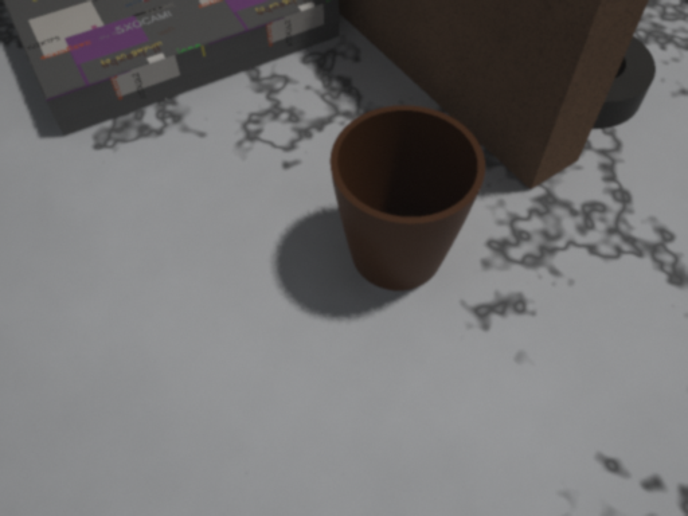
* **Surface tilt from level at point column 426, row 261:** 81 degrees
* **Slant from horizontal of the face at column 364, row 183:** 82 degrees
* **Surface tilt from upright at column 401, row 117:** 6 degrees
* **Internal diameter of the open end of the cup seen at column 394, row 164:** 5 centimeters
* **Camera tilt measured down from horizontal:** 57 degrees
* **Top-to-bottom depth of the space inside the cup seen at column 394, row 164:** 6 centimeters
